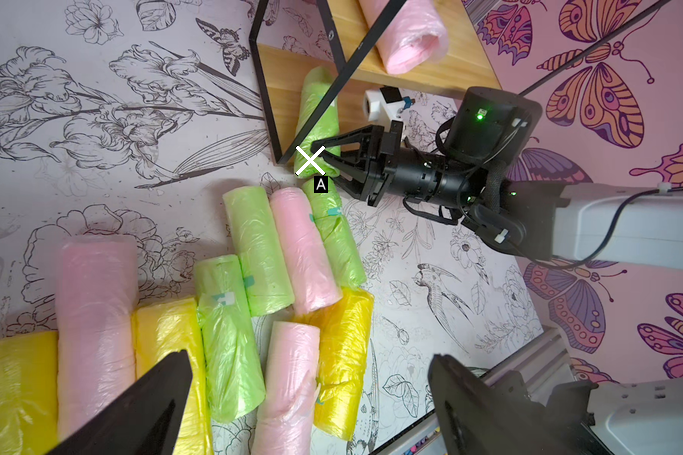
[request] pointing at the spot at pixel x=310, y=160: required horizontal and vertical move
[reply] Left 2 mm and up 5 mm.
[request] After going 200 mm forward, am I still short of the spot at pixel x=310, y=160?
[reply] Yes.
